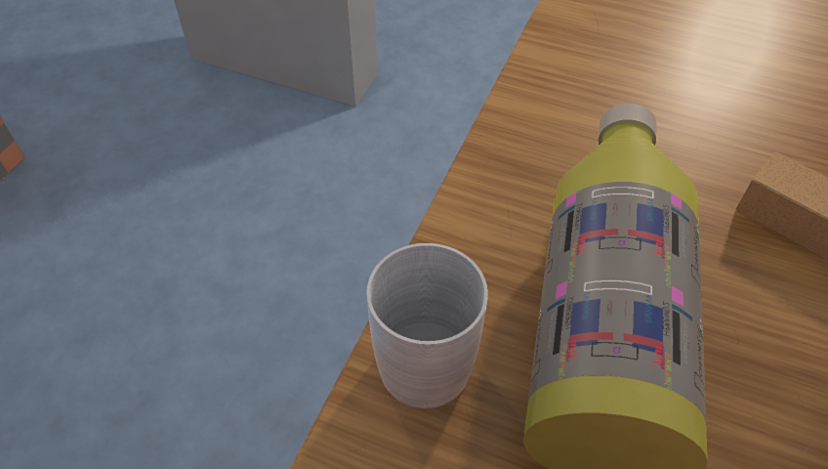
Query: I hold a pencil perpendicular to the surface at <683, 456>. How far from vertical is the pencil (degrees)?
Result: about 90°
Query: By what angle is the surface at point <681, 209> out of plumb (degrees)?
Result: about 55°
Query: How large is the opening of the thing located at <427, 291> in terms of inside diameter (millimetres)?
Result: about 46 millimetres
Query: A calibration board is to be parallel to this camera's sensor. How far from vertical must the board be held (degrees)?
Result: about 52°
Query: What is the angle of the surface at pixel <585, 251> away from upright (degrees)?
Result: about 53°
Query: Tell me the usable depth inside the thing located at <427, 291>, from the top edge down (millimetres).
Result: about 58 millimetres
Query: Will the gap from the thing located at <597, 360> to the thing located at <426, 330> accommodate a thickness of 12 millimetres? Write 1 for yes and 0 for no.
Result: 1
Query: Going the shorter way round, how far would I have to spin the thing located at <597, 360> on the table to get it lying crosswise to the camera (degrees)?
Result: about 78°
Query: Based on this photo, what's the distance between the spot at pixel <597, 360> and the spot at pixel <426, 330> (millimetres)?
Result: about 99 millimetres
